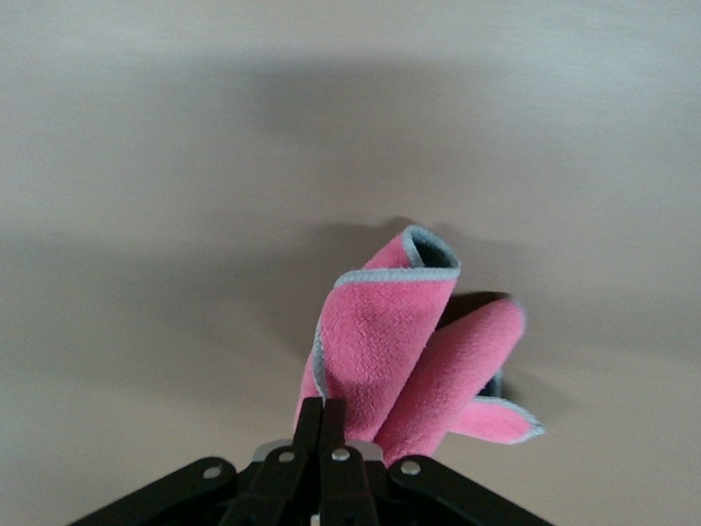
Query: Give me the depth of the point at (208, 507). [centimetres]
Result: 10.4 cm.
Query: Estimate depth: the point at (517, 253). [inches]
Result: 9.1 in.
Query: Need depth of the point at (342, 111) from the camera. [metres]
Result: 0.221 m.
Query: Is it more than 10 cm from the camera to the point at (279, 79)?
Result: Yes.
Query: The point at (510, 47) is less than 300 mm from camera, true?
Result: Yes.
